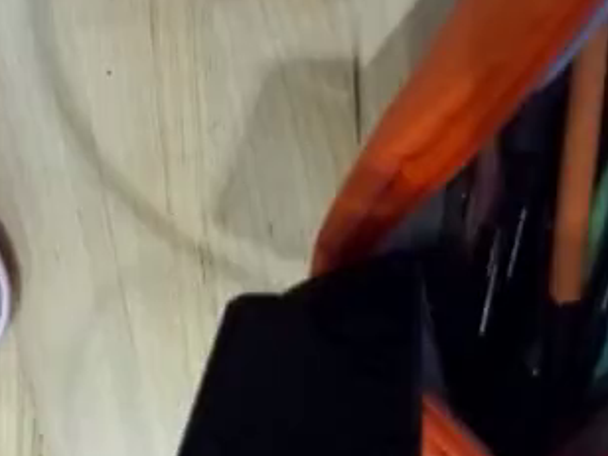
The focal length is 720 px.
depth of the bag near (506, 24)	16.6 cm
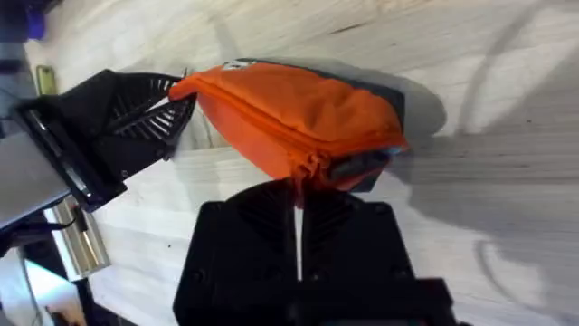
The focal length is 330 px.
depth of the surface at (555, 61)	20.4 cm
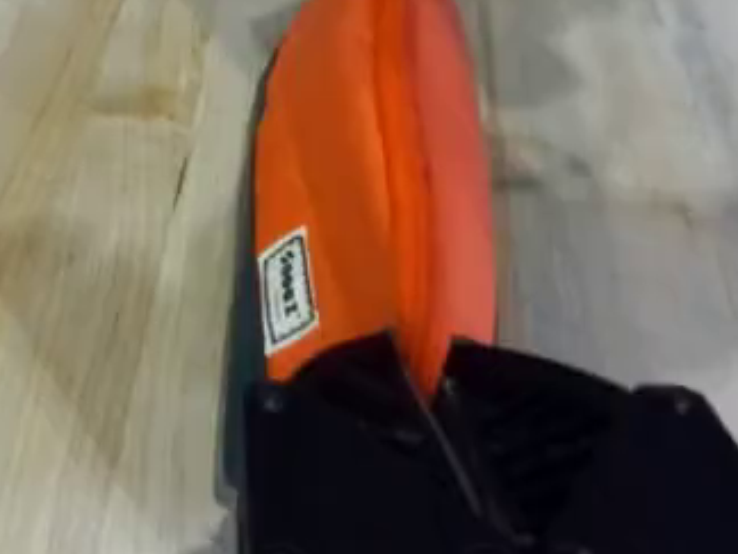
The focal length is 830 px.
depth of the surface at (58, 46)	36.6 cm
